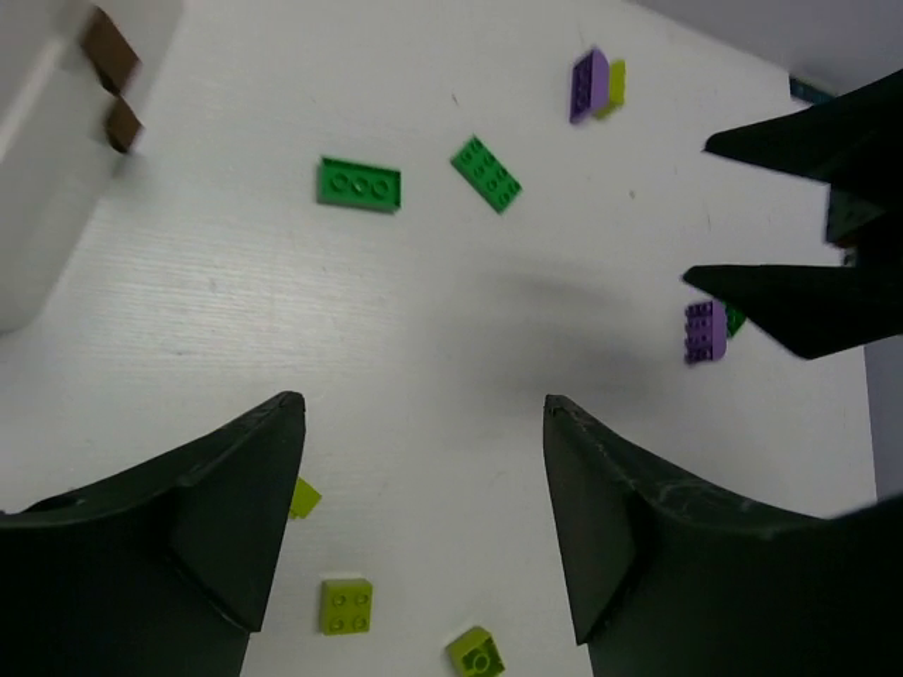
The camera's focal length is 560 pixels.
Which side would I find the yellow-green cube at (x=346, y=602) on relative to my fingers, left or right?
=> left
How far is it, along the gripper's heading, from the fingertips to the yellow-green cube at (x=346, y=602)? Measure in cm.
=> 2.0 centimetres
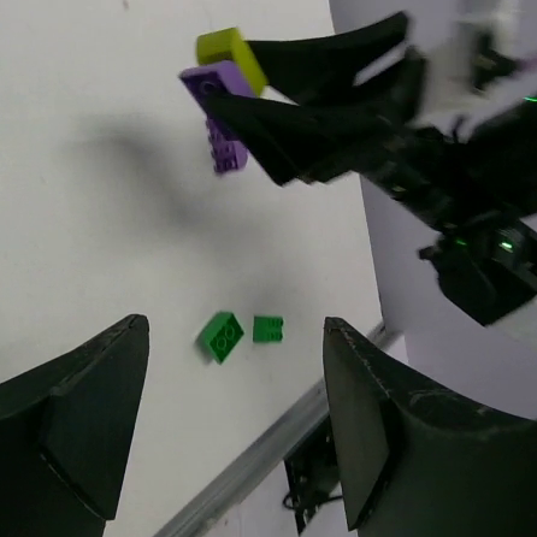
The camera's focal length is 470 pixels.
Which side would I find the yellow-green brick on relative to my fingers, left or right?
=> left
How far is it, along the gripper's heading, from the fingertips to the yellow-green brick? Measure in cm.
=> 22.2 centimetres
